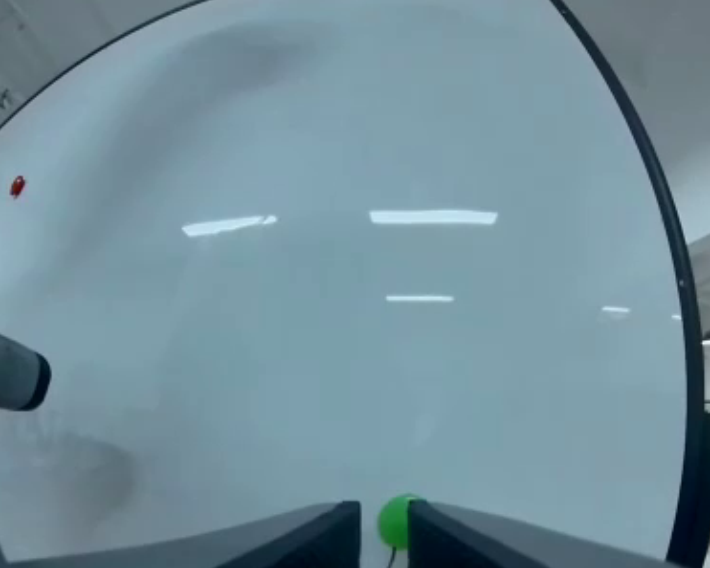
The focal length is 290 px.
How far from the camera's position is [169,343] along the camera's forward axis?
0.516 ft

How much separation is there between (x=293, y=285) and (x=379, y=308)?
0.159 feet

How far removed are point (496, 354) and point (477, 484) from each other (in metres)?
0.07

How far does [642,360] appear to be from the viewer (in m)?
0.12

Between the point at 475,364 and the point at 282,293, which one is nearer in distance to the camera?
the point at 475,364

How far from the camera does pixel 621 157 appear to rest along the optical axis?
169 millimetres

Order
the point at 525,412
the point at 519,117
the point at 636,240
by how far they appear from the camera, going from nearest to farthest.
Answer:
the point at 525,412 → the point at 636,240 → the point at 519,117

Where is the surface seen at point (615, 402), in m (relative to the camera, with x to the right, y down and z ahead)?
(0.145, 0.058, 0.115)

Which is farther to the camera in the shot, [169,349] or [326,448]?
[169,349]

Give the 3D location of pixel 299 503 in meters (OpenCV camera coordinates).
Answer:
(-0.031, 0.109, 0.119)

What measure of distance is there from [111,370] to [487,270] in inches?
9.45

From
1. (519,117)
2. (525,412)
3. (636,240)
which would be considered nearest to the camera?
(525,412)

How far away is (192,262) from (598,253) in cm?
24.8

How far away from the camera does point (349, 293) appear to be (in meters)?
0.15

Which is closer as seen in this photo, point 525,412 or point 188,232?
point 525,412

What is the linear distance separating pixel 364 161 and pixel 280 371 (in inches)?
5.29

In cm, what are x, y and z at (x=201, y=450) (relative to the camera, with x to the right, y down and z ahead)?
(-8.8, 8.7, 13.4)

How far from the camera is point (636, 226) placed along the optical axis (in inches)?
5.85

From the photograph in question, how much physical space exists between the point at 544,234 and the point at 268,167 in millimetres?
175

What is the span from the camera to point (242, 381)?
14.4cm

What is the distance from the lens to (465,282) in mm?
148

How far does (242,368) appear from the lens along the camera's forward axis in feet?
0.48

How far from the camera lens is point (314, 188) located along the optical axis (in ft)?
0.59
